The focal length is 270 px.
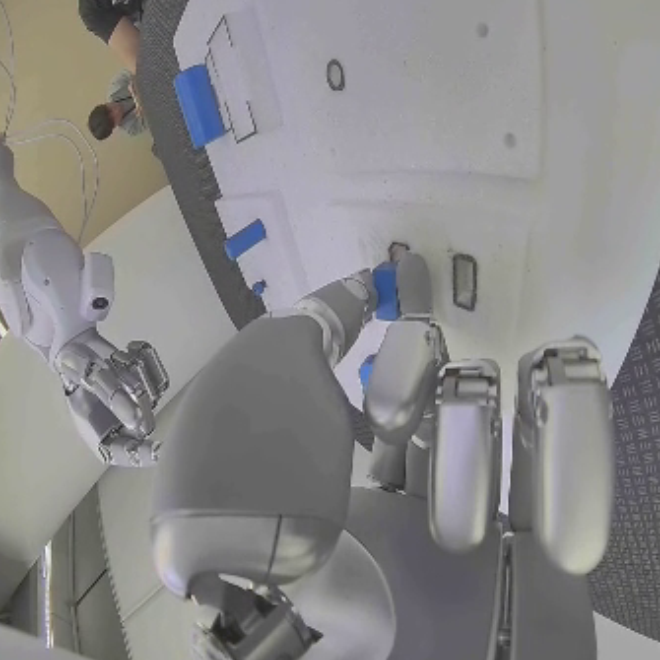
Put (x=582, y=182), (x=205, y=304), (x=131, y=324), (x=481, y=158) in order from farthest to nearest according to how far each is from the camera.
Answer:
(x=205, y=304) → (x=131, y=324) → (x=481, y=158) → (x=582, y=182)

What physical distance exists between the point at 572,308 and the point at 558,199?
0.035 metres

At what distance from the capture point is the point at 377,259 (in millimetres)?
147

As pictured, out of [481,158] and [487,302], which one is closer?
[481,158]

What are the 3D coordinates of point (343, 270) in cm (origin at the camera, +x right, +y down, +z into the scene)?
(0.9, -3.2, 17.9)

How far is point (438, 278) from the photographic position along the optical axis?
0.120 meters

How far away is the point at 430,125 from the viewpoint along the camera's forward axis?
85 mm

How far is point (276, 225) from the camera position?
0.207 metres

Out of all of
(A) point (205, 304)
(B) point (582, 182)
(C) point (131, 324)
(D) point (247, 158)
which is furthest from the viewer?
(A) point (205, 304)

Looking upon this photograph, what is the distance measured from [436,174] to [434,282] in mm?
43

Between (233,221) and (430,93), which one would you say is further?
(233,221)

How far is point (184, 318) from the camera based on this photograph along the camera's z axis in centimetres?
113.2

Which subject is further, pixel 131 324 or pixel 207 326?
pixel 207 326

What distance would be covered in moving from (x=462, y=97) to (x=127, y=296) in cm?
126.2

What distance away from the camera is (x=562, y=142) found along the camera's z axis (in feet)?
0.178

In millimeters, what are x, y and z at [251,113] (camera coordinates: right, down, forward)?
(-52, -109, 145)

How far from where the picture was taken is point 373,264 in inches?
5.94

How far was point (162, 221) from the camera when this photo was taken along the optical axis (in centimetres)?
101.4

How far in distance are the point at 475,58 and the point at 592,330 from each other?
0.090 m

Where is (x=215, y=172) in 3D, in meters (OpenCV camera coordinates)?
(-0.135, -0.145, 0.277)

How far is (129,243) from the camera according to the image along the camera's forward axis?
0.941m

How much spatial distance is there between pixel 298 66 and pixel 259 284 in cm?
18.7
